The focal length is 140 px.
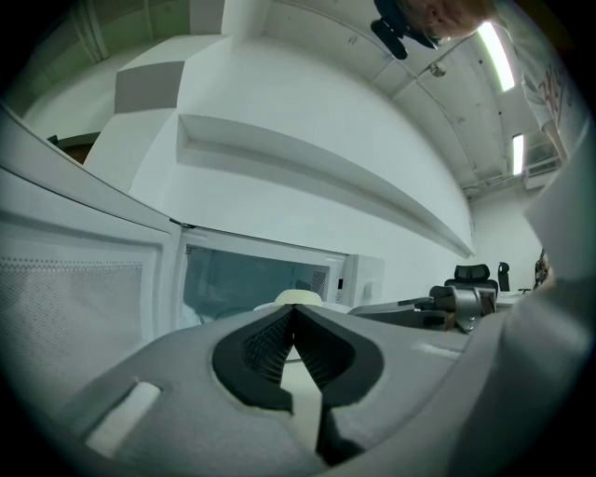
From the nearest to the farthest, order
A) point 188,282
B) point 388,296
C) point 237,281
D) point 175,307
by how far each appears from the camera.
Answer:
point 175,307
point 188,282
point 237,281
point 388,296

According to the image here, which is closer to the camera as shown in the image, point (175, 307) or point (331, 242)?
point (175, 307)

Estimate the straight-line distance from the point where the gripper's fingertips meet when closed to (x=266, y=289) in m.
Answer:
0.416

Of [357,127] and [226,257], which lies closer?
[226,257]

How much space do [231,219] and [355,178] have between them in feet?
2.222

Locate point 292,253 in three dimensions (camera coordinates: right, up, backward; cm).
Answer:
(-0.6, -3.2, -26.3)

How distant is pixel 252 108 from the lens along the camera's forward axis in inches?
18.49

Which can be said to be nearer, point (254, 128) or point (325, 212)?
point (254, 128)

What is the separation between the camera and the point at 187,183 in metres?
0.497

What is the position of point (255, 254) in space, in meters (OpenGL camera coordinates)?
(-0.070, -0.031, -0.238)

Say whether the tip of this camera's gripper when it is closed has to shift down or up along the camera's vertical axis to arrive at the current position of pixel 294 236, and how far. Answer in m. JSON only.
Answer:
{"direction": "up", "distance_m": 0.058}

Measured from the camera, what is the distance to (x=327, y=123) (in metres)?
0.595

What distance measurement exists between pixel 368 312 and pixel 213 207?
24.12 inches

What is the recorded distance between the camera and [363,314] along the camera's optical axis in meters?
0.134

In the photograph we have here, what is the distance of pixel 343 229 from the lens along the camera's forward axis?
72.8 cm

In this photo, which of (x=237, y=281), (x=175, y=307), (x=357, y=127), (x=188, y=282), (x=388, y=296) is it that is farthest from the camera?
(x=388, y=296)

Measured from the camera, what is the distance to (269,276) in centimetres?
49.8

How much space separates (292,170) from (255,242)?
0.553 m

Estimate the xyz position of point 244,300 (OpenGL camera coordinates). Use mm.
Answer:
(-180, -223, -453)

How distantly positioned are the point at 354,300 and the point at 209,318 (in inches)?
13.35

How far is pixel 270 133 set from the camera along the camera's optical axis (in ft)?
1.648

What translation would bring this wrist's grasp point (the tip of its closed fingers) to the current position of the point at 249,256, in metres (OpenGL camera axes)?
(-0.089, 0.019, -0.126)

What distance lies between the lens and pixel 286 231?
2.040 feet

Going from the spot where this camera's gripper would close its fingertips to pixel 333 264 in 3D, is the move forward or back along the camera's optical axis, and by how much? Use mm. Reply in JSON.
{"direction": "forward", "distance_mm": 183}

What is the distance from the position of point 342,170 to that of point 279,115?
1.346 ft

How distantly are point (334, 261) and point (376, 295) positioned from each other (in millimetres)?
119

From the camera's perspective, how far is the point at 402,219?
0.948 metres
